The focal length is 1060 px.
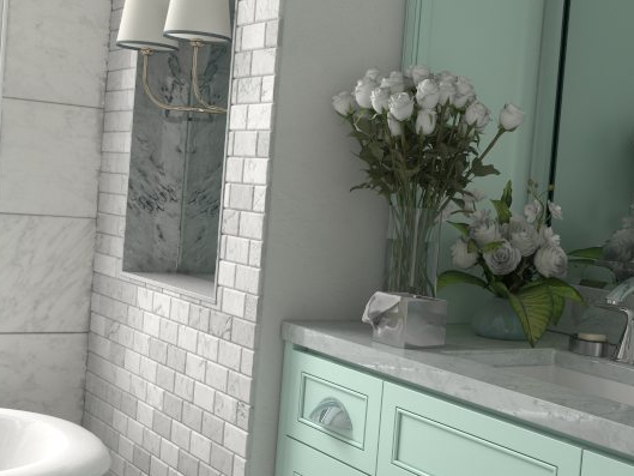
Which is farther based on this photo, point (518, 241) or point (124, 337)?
point (124, 337)

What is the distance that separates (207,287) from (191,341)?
0.22m

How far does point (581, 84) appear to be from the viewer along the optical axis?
9.10ft

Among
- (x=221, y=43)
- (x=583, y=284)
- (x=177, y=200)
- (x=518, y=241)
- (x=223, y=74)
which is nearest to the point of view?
(x=518, y=241)

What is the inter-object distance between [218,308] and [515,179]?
0.88 metres

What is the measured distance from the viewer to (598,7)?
273 centimetres

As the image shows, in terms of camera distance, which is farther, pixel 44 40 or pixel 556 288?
pixel 44 40

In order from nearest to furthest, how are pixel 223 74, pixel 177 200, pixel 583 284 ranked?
pixel 583 284, pixel 223 74, pixel 177 200

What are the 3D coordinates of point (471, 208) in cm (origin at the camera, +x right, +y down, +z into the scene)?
(39, -8, 268)

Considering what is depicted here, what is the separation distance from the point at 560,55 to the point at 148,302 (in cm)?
140

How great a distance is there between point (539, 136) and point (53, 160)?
1610mm

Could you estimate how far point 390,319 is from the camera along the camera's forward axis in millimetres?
2340

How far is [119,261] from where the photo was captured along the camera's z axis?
11.3ft

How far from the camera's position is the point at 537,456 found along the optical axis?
1.82m

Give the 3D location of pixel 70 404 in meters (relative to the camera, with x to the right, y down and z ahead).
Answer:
(-0.82, 0.56, 3.64)

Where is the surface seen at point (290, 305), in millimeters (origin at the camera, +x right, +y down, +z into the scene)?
(-64, 166, 2640)

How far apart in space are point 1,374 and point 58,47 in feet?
3.52

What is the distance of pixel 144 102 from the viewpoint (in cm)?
339

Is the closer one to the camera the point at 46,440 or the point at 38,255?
the point at 46,440

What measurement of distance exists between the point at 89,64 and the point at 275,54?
1207 mm

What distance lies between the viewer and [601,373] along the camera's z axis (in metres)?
2.35

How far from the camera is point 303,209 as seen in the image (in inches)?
104

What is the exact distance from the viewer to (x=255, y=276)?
2605mm
